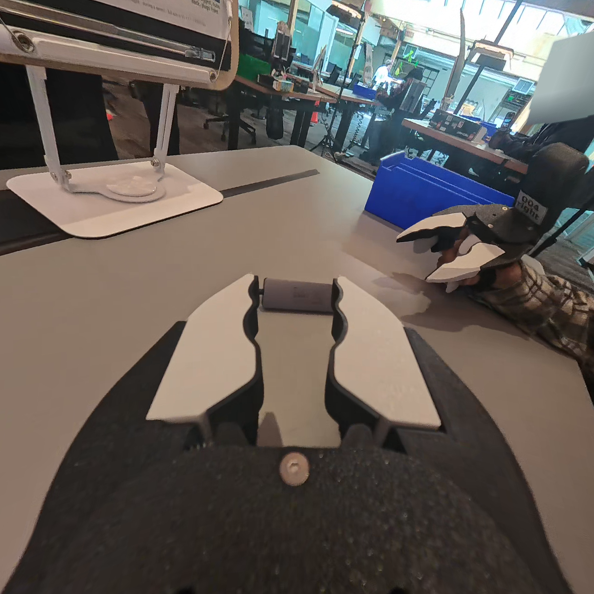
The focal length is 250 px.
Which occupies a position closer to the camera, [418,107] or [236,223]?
[236,223]

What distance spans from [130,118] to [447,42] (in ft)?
19.127

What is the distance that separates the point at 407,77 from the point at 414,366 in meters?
4.605

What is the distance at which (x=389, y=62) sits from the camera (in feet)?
15.299

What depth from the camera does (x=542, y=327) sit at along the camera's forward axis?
1.174 ft

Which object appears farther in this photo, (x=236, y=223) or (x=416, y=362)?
(x=236, y=223)

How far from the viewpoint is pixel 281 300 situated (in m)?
0.269

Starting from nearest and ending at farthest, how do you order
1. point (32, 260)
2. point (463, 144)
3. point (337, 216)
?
point (32, 260)
point (337, 216)
point (463, 144)

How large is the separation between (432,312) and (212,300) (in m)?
0.332

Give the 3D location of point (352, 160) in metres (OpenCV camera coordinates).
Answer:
(0.885, -2.137, 3.920)

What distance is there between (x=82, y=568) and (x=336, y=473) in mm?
42

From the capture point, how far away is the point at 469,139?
1589mm

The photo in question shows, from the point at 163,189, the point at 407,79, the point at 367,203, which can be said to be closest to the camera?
the point at 163,189

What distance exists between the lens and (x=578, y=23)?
13.174 ft

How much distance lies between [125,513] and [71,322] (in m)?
0.227

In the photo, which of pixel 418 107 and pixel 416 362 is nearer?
pixel 416 362

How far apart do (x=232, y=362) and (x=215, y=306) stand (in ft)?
0.104

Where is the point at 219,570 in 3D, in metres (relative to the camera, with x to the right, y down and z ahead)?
(-0.012, 0.041, 0.038)

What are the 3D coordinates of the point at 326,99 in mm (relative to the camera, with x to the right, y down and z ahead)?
(305, -1985, 2511)

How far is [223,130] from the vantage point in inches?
121.96

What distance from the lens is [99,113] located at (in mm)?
888

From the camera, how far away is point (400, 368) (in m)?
0.076

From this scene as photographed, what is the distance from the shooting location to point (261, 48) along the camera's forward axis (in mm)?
2825
